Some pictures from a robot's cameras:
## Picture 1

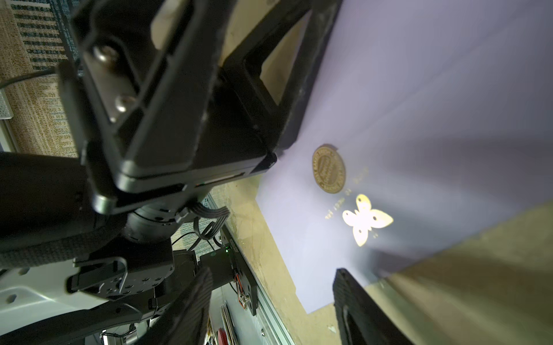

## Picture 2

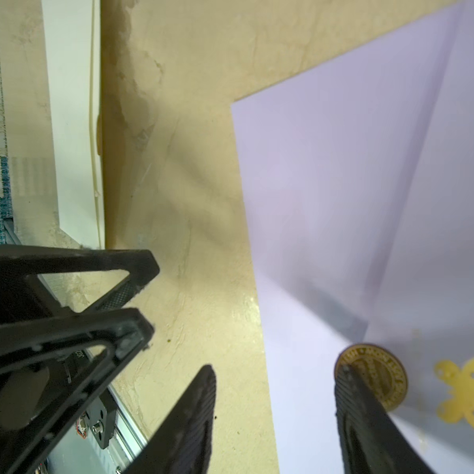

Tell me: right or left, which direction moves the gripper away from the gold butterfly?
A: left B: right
A
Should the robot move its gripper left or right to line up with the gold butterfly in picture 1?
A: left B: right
B
